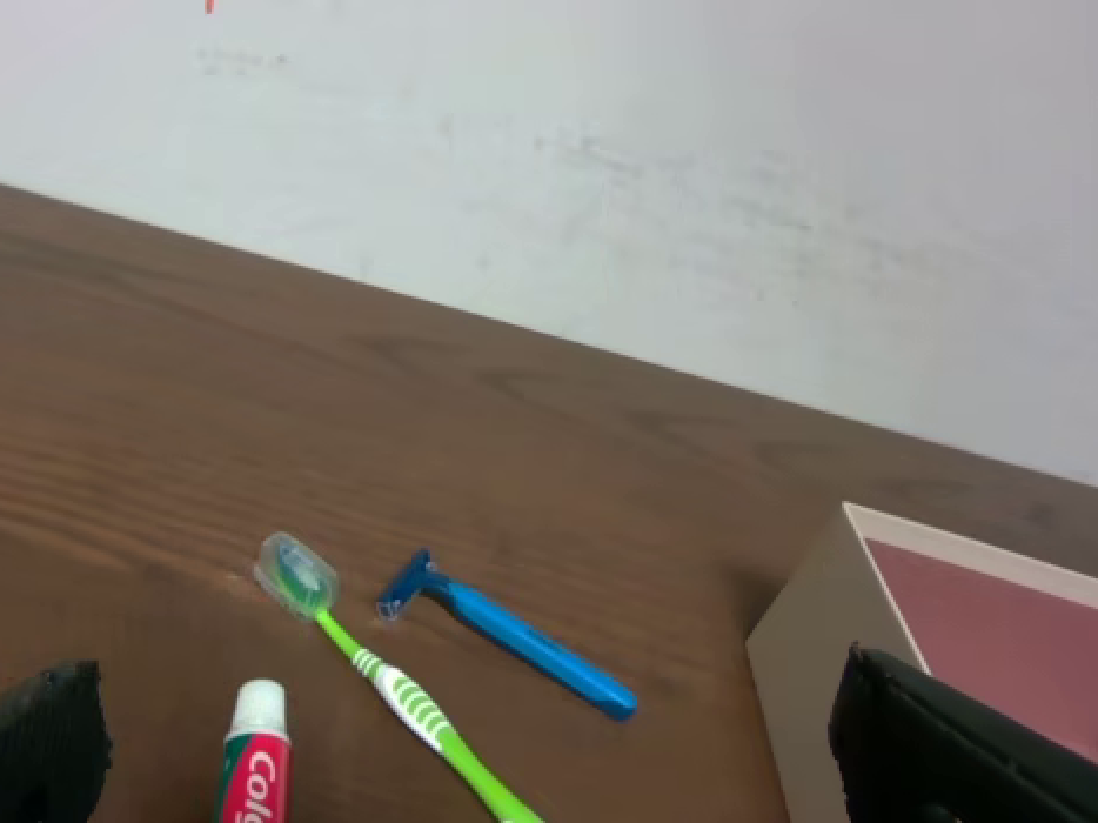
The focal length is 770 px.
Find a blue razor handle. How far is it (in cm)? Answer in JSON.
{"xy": [483, 614], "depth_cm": 32.6}
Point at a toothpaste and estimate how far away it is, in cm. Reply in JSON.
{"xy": [257, 748], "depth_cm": 23.9}
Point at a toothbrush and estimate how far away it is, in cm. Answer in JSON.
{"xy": [295, 574], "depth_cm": 31.5}
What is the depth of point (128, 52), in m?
0.533
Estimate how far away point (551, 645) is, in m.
0.321
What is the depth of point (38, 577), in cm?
29.7
